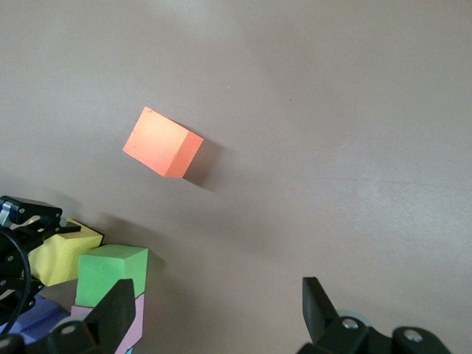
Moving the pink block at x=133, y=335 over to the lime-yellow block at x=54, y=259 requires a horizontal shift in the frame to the left.
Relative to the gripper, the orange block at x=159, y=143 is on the left.
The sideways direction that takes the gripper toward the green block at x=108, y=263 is left.
